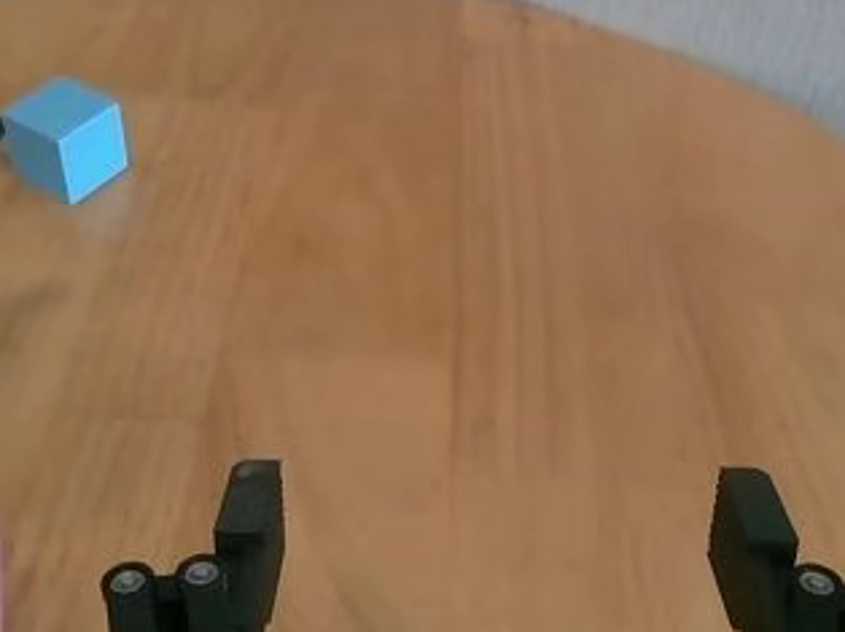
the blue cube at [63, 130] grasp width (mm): 45
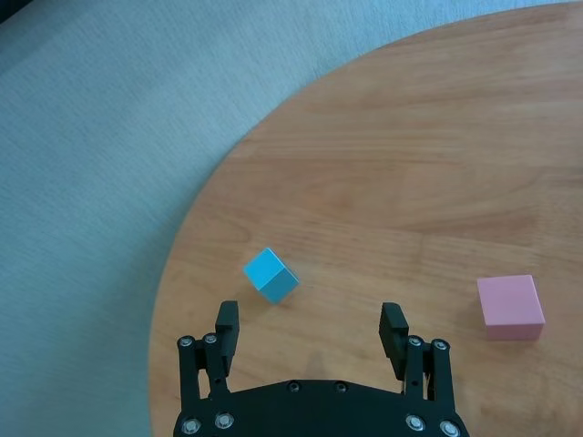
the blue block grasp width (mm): 41
